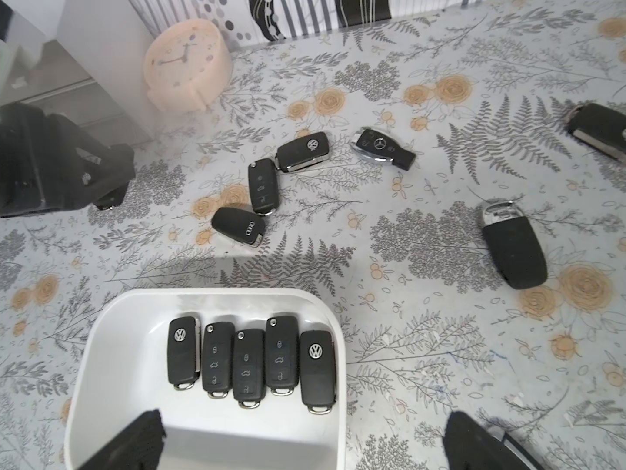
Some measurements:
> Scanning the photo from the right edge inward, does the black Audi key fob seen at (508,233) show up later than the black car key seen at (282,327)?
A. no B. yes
A
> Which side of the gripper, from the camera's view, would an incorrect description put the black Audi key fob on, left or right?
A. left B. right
A
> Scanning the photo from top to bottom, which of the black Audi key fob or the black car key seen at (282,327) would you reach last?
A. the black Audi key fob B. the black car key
B
